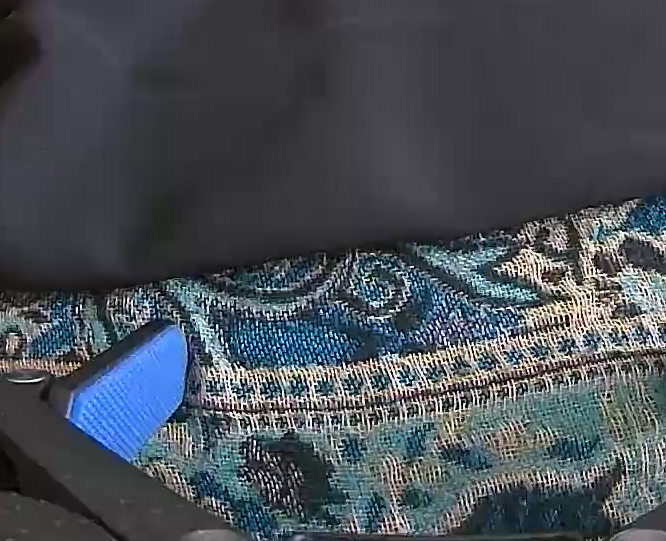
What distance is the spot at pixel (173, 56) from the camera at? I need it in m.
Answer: 0.204 metres.
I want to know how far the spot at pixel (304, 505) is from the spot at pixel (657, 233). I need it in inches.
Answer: 3.9 inches.
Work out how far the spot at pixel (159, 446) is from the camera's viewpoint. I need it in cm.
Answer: 15.3 centimetres.
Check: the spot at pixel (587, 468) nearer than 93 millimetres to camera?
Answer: Nope.
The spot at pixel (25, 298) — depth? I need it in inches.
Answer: 6.8 inches.
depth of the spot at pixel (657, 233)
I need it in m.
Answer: 0.163 metres.
